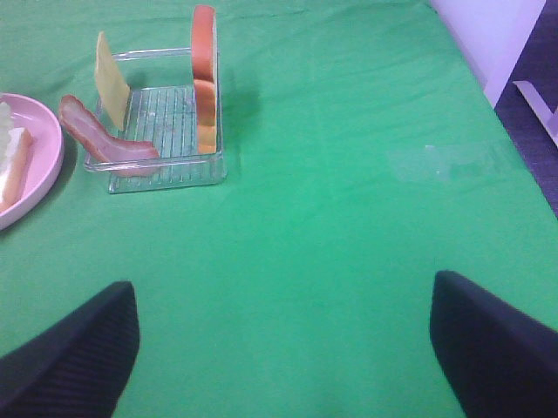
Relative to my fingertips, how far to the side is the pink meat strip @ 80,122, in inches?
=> Left by 7.2 inches.
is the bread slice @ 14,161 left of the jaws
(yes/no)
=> Yes.
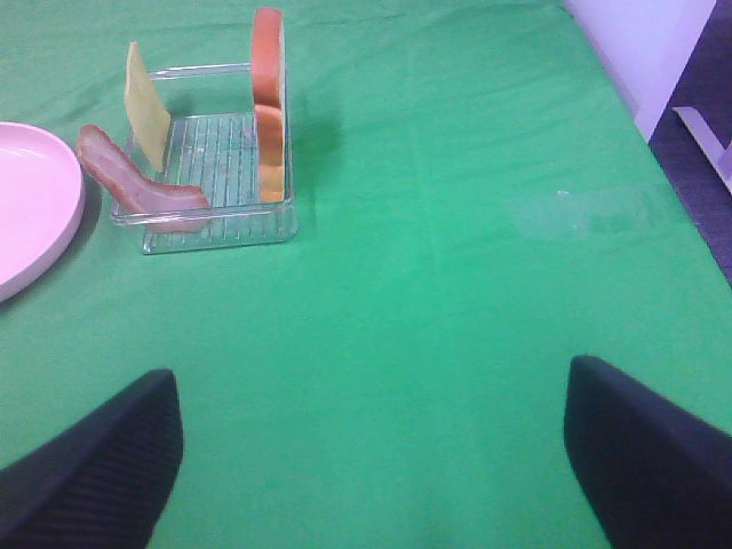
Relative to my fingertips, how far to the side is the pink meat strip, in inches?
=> Left by 7.2 inches.
